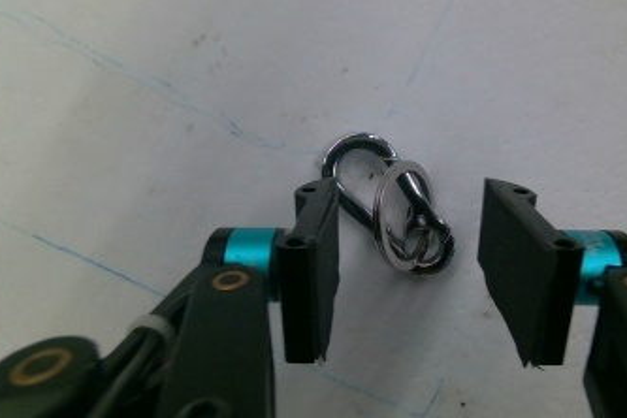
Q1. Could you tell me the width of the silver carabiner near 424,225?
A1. 24 mm.

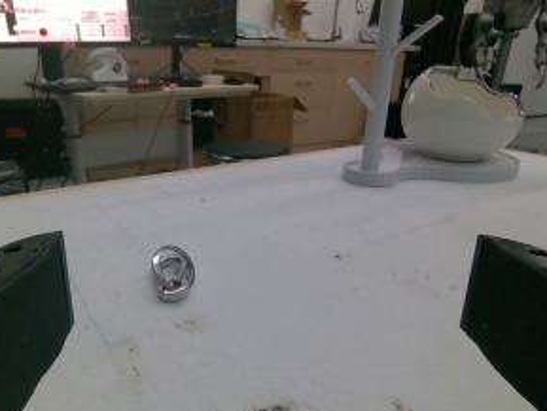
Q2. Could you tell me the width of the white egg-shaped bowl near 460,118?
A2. 130 mm.

